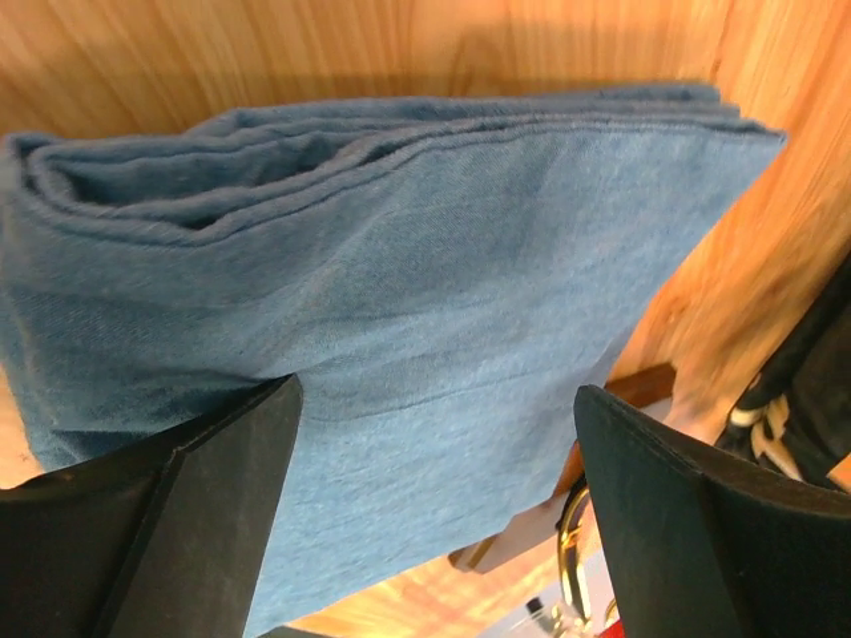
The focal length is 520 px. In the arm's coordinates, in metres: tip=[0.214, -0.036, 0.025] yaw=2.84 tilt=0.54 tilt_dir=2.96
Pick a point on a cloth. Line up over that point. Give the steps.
Cloth: at (400, 293)
Going straight down, the gripper lands at: (410, 359)
Gap right in the picture ≈ -0.003 m
Gap up in the picture ≈ 0.030 m
Picture right, in the arm's axes = (cos(yaw), sin(yaw)) = (cos(2.84), sin(2.84)) = (-0.955, 0.297)
Picture up, in the arm's axes = (-sin(yaw), cos(yaw)) = (-0.297, -0.955)
Move = gap right · picture right + gap up · picture up = -0.003 · (-0.955, 0.297) + 0.030 · (-0.297, -0.955) = (-0.006, -0.030) m
New position = tip + move = (0.214, -0.036) + (-0.006, -0.030) = (0.208, -0.066) m
Length of the move = √((-0.006)² + (-0.030)²) = 0.031 m
Already lined up (within 0.02 m)? 0.031 ≥ 0.02, so no
